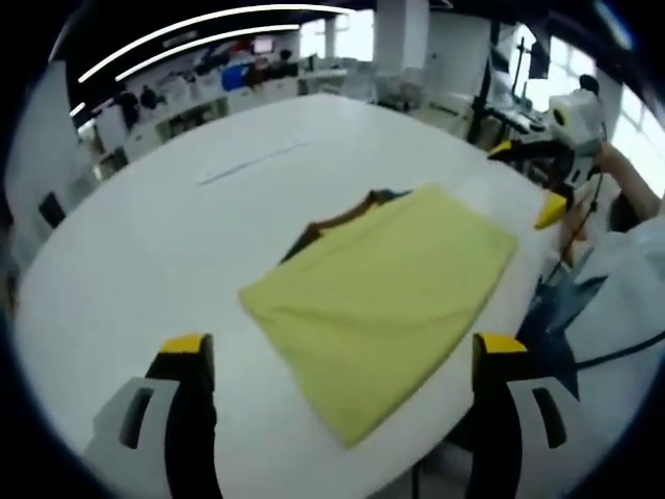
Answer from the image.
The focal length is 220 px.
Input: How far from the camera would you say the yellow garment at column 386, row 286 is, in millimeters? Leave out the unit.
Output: 239
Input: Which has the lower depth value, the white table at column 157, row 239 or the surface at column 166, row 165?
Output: white table at column 157, row 239
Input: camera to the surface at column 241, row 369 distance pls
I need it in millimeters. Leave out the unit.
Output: 177
